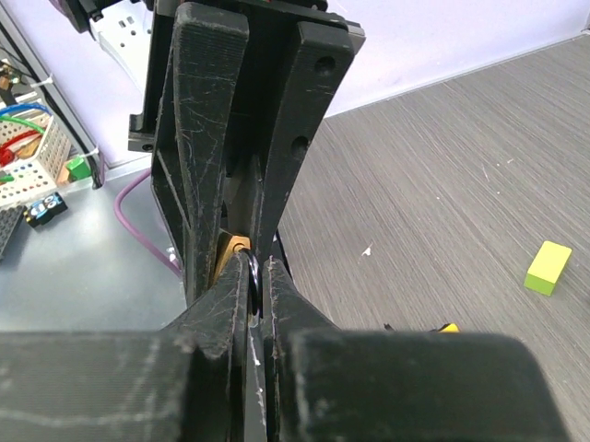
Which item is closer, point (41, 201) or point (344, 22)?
point (344, 22)

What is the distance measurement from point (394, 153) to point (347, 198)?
0.384 ft

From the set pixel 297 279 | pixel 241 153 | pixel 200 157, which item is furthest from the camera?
pixel 297 279

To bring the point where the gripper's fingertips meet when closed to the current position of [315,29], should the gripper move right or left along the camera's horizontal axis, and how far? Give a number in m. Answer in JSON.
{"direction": "right", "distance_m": 0.021}

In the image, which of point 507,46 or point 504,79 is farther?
point 507,46

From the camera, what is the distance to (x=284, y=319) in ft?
0.289

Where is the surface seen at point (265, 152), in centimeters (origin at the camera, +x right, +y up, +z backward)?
(-1.2, 2.7, -15.9)

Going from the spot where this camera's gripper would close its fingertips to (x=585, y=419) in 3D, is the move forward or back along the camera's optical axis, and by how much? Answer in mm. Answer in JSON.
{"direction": "forward", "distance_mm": 194}

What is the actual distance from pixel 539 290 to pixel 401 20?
528 millimetres

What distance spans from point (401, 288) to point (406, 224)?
0.325 ft

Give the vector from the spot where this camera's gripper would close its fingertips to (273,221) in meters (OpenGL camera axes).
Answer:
(0.005, 0.017, -0.017)

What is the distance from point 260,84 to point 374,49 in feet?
2.187

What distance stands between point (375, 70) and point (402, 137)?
0.198m

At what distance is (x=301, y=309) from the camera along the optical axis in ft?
0.312

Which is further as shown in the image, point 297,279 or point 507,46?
point 507,46

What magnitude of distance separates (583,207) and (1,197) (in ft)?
3.097

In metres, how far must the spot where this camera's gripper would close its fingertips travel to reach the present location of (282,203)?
0.031

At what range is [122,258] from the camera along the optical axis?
0.579 meters

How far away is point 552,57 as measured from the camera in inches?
28.46

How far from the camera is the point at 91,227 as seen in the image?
64.7 cm

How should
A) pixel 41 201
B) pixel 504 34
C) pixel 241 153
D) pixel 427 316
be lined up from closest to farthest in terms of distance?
pixel 241 153 → pixel 427 316 → pixel 41 201 → pixel 504 34

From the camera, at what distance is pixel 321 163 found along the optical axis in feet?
2.119

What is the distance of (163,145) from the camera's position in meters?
0.175

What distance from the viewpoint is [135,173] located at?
2.414ft

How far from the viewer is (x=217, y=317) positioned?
0.288ft

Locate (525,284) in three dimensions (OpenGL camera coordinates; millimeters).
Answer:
(238, -66, -430)

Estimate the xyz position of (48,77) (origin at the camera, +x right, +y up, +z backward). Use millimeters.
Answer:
(-405, 236, -621)
